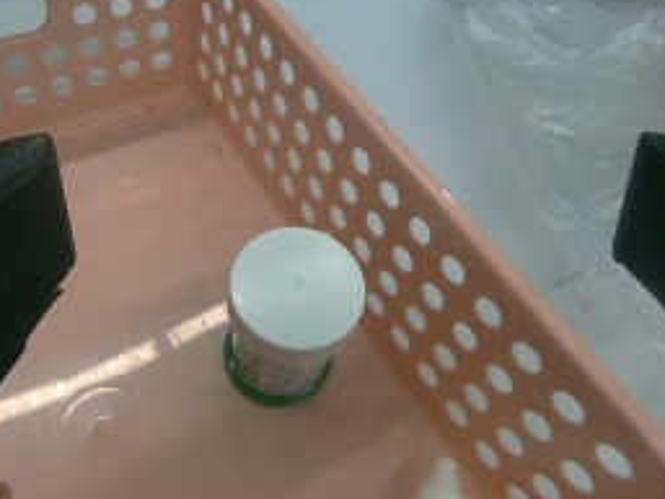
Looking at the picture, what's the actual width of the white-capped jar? About 36 millimeters
